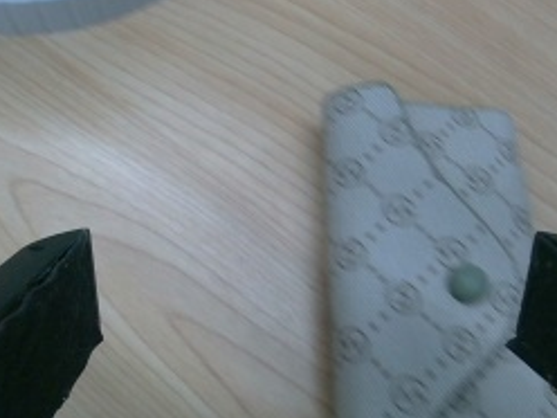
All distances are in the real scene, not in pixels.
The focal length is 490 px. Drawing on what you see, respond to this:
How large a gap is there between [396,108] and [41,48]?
125 mm

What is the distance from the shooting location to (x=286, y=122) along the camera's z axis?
0.560ft

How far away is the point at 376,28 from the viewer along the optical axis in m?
0.190

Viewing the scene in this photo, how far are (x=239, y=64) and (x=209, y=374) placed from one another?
10.8 centimetres

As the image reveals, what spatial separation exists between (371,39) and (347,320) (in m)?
0.112

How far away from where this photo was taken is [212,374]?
5.45 inches

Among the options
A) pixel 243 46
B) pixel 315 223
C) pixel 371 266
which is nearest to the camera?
pixel 371 266

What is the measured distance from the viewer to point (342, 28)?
18.8cm

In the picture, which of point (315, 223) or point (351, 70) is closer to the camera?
point (315, 223)

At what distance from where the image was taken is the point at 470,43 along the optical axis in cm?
19.2

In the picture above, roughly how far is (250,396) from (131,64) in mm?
120

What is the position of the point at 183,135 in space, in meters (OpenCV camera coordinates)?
(-0.032, -0.025, 0.165)

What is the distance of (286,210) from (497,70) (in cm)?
10.1

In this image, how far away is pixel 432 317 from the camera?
0.126m

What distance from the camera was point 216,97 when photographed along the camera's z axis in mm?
172

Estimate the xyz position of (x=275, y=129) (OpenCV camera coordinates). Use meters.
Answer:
(-0.001, -0.027, 0.169)

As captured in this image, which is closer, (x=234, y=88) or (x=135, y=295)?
(x=135, y=295)

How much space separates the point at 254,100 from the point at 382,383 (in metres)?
0.103

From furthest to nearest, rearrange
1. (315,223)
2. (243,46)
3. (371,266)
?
(243,46) → (315,223) → (371,266)

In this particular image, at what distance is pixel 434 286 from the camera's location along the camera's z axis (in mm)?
129

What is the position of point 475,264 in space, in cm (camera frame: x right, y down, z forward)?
(5.2, 1.5, 13.1)

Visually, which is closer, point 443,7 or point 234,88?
point 234,88

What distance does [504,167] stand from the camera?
6.03 inches
